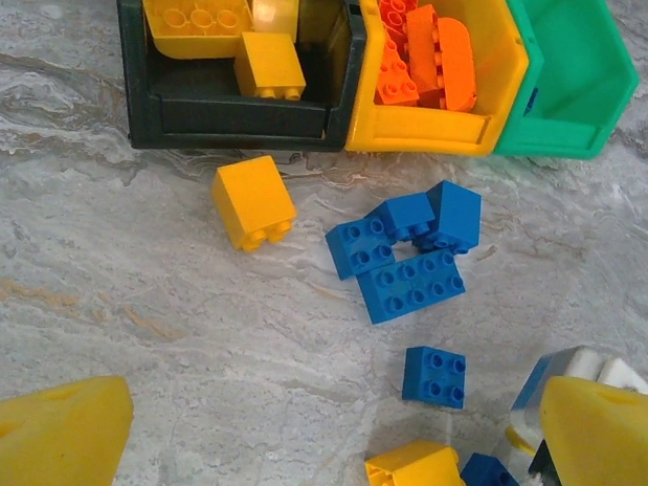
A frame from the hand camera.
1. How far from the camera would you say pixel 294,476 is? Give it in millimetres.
214 mm
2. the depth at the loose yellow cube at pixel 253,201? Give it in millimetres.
218 mm
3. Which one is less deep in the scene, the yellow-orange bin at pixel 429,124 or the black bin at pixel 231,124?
the black bin
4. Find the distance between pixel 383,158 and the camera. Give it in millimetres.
300 mm
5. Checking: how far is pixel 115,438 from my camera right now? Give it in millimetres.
88 mm
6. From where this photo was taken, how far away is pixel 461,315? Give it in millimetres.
283 mm
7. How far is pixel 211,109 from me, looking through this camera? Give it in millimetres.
214 mm
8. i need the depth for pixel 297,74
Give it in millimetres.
250 mm
